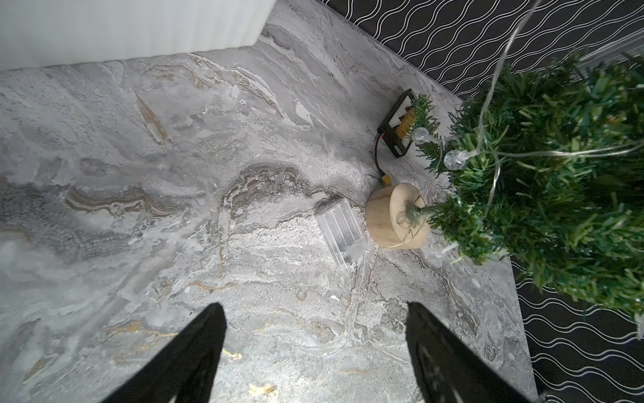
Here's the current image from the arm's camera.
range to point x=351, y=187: 35 cm
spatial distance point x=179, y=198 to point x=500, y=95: 32 cm
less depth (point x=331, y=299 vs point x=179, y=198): Point x=179, y=198
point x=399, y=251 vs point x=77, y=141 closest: Point x=77, y=141
